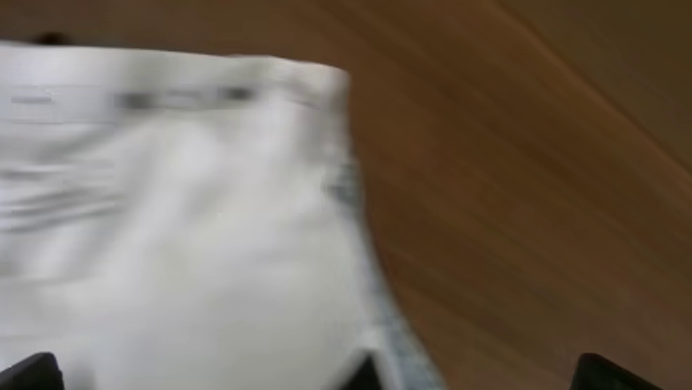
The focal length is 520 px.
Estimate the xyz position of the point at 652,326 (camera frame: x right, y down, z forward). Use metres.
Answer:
(0.245, 0.105, 0.427)

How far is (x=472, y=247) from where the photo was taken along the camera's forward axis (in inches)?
14.65

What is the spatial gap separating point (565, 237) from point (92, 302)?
0.33 metres

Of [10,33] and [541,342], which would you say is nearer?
[10,33]

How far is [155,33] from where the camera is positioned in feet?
1.02

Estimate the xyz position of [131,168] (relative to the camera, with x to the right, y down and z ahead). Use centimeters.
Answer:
(-11.6, -1.4, 27.6)

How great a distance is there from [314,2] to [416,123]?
0.362 feet

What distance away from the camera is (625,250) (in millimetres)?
433

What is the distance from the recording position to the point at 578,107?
0.45 metres

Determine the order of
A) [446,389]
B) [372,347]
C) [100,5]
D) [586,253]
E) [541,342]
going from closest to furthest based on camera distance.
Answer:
[372,347] < [100,5] < [446,389] < [541,342] < [586,253]

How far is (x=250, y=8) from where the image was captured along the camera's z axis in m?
0.34

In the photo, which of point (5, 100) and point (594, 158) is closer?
point (5, 100)

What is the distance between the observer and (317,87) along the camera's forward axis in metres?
0.35

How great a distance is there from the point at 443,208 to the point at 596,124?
0.587 feet

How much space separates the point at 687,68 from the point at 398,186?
35.7 centimetres

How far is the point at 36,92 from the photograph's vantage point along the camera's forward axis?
26.6 cm

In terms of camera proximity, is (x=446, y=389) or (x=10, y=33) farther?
(x=446, y=389)

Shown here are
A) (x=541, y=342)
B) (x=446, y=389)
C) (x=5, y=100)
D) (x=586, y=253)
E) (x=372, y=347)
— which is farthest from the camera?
(x=586, y=253)

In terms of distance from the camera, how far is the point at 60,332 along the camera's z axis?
239 mm

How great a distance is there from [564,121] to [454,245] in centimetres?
15.7

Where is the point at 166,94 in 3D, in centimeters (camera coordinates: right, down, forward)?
(-10.3, -5.8, 29.4)

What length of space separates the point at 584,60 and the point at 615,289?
7.72 inches

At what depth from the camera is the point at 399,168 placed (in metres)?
0.36
